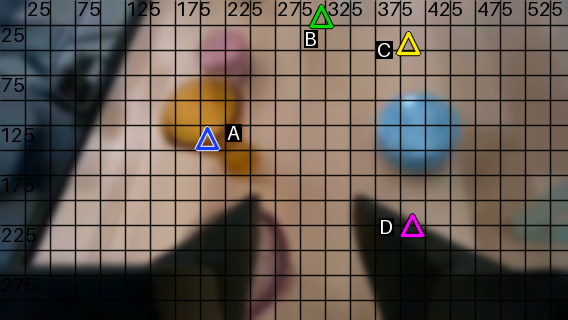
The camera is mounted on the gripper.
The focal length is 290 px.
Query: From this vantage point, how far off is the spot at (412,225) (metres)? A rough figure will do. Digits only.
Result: 0.08
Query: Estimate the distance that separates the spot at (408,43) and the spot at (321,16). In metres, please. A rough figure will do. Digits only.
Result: 0.12
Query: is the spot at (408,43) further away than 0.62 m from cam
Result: no
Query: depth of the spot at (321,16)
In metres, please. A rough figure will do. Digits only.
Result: 0.37
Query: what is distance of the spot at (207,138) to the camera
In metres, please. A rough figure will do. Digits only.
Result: 0.22
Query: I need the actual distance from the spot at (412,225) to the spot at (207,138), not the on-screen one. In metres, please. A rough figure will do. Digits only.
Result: 0.17
